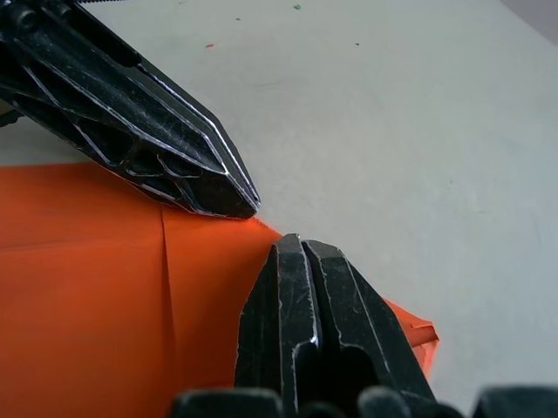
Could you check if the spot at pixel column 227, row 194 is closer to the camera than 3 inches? No
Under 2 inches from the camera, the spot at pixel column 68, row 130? No
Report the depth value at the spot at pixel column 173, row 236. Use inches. 4 inches
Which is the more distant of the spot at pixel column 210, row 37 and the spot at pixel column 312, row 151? The spot at pixel column 210, row 37
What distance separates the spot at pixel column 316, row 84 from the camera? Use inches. 6 inches
